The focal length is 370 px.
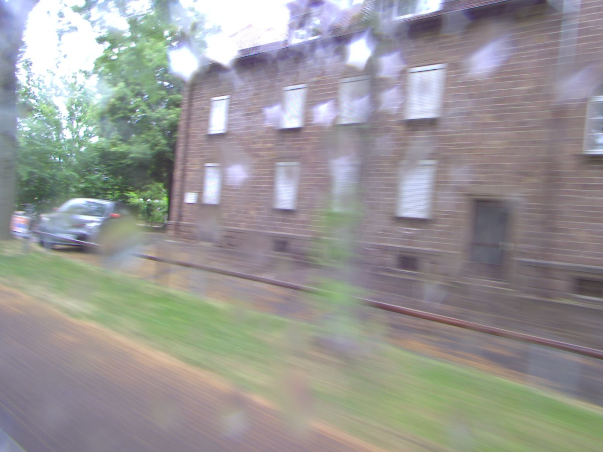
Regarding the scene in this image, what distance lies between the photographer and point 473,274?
460 inches

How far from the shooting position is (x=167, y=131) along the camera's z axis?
77.5ft

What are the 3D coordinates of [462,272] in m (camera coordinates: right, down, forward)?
(5.11, 1.41, 11.66)

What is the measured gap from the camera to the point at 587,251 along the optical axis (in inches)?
396

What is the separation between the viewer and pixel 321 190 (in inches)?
576

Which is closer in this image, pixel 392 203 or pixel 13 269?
pixel 13 269

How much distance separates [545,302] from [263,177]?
36.7 ft

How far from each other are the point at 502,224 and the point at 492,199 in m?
0.81

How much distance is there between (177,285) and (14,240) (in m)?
4.60

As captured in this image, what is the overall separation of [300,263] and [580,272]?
28.7 feet

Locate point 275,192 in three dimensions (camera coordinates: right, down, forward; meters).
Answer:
(-1.11, -1.37, 15.84)

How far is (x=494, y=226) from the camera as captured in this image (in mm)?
11454

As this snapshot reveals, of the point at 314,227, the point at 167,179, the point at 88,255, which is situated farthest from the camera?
the point at 167,179

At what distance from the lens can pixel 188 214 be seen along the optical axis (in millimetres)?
18669

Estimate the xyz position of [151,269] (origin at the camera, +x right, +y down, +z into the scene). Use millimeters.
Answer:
(-3657, 1026, 9067)

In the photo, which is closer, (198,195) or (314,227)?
(314,227)

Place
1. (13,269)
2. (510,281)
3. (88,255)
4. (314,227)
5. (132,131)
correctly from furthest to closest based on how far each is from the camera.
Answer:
(132,131)
(314,227)
(510,281)
(88,255)
(13,269)

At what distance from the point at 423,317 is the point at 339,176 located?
8.45 meters

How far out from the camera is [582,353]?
5.45 meters

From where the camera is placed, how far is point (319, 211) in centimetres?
1459

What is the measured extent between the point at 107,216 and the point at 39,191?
1235 cm

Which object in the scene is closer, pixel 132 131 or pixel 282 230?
pixel 282 230

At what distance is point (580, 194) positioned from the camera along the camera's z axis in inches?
403
